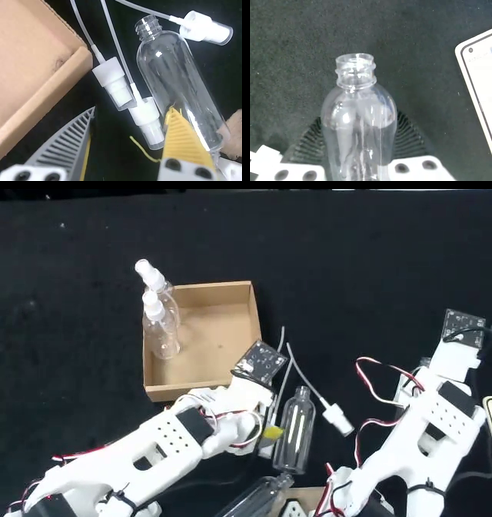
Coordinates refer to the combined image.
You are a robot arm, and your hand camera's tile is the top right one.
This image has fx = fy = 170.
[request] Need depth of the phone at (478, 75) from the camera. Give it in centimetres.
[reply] Roughly 17.9 centimetres.
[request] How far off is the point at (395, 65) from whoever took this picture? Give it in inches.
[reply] Roughly 6.9 inches.
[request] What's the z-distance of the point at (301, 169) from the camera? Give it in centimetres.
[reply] It's 7.6 centimetres away.
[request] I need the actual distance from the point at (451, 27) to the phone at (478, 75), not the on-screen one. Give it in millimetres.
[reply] 58 millimetres or so.
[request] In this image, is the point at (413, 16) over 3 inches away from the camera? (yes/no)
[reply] yes
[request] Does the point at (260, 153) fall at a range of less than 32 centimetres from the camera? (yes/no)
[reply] yes
